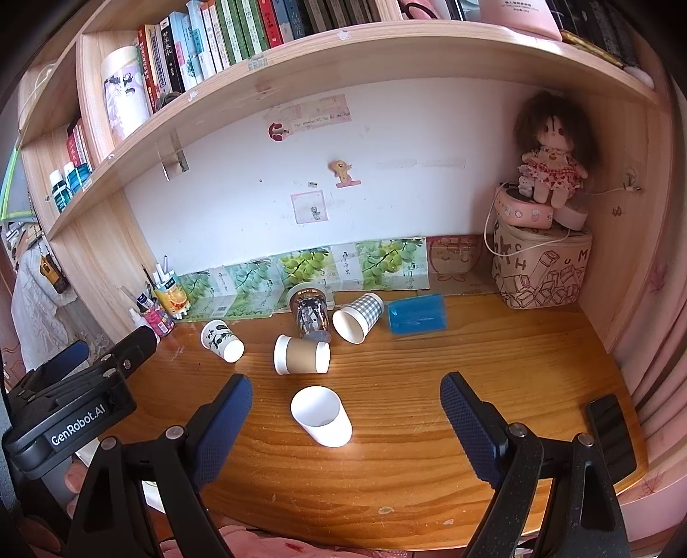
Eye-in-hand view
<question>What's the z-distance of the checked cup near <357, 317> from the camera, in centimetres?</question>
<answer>approximately 46.3 cm</answer>
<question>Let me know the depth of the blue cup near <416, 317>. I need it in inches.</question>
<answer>approximately 18.2 in</answer>
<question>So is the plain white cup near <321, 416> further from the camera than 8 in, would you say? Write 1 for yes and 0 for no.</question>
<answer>1</answer>
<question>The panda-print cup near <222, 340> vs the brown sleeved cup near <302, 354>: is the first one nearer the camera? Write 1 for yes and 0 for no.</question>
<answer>0</answer>
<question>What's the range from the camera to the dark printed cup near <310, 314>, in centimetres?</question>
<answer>approximately 49.6 cm</answer>
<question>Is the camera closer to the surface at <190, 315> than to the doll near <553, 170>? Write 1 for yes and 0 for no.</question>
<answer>0</answer>
